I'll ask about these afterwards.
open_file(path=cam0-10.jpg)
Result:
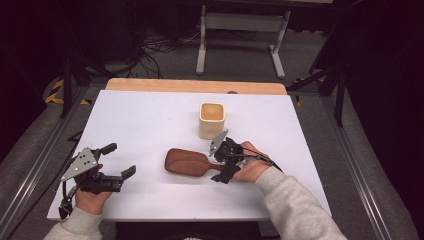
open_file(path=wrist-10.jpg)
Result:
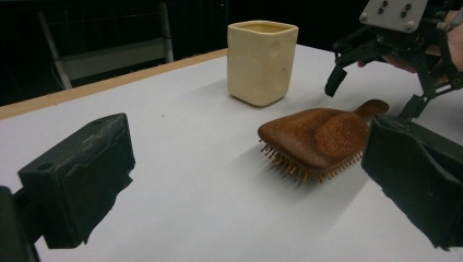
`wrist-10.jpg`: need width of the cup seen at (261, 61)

approx. 9.8cm

